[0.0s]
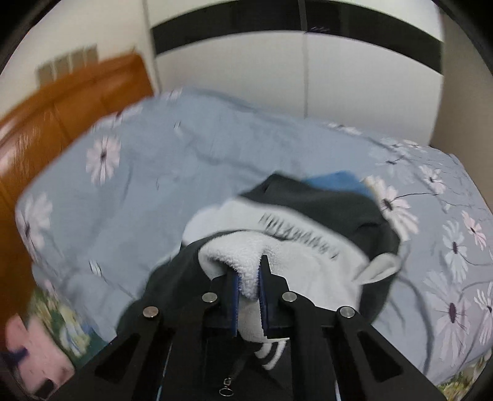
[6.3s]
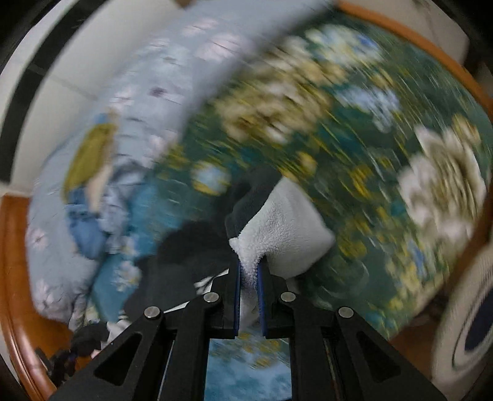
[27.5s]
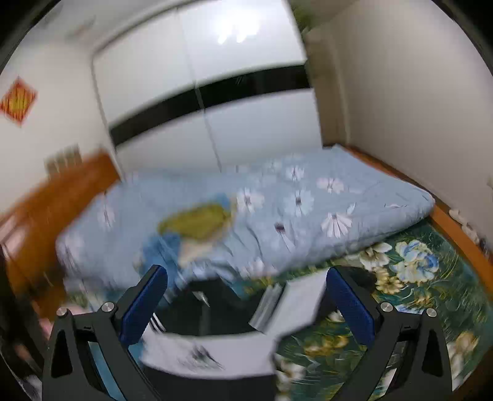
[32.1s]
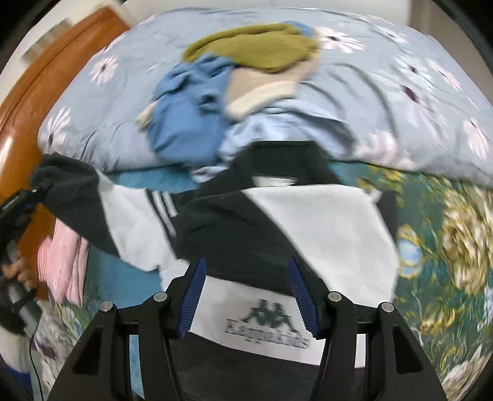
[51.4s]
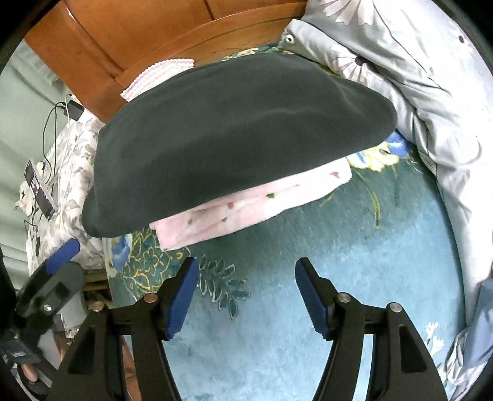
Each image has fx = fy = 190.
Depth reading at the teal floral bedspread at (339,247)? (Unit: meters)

Maybe 0.206 m.

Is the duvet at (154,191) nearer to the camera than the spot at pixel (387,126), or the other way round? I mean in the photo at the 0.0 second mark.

The duvet at (154,191) is closest.

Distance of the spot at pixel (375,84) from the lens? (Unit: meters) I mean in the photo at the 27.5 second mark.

About 1.444 m.

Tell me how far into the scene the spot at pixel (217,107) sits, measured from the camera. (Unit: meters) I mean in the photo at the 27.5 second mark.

I'd say 1.439 m.

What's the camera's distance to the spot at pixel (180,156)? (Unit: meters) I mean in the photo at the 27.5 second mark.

Around 1.645 m.

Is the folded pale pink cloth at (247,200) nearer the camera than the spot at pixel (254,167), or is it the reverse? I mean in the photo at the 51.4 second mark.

That's the spot at pixel (254,167).

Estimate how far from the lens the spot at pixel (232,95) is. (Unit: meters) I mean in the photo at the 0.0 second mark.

1.043 m.

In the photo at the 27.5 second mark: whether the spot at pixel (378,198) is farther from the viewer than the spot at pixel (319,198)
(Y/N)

N

